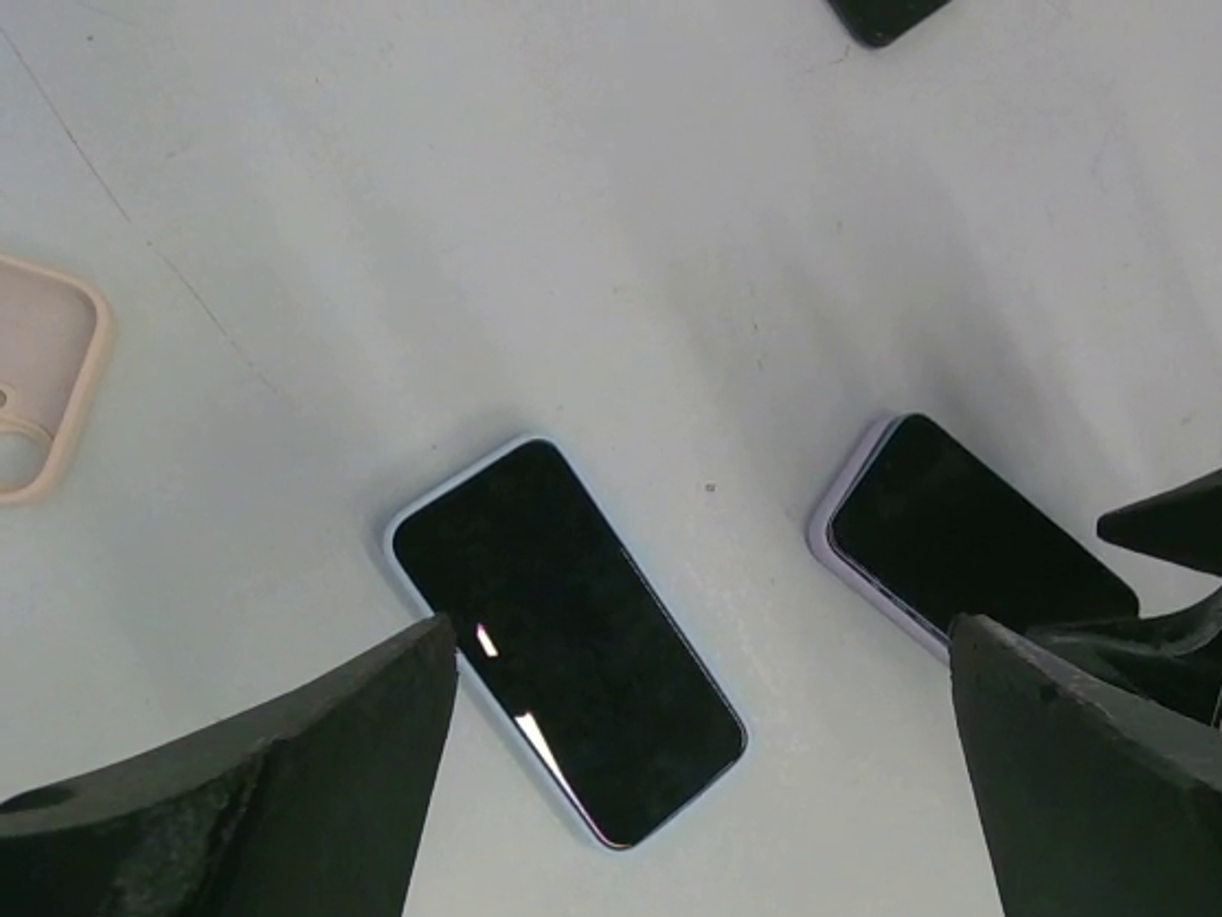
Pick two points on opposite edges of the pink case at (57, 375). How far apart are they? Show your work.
Physical size ≈ 6.8 cm
Endpoints: (57, 273), (57, 485)
Size in the image = 485 - 273 = 212 px
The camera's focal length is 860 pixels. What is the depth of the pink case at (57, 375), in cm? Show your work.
Depth = focal length * physical size / size in the image = 860 * 6.8 / 212 = 27.6 cm
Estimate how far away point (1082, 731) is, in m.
0.10
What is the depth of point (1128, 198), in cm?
43.9
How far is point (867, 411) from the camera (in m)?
0.38
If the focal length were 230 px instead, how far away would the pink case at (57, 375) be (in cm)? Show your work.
Depth = focal length * physical size / size in the image = 230 * 6.8 / 212 = 7.4 cm
